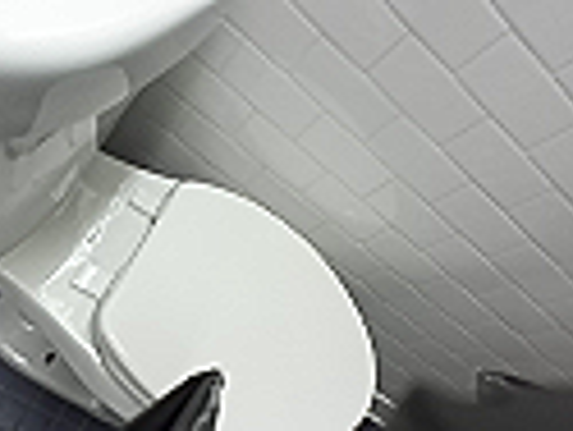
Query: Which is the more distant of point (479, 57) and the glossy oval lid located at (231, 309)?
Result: glossy oval lid located at (231, 309)
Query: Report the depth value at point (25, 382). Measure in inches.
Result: 30.5
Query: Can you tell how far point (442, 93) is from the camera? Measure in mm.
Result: 537
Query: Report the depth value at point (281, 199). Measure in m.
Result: 0.737
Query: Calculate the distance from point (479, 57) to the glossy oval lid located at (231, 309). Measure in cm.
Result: 45.6
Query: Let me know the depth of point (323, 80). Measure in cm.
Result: 57.2
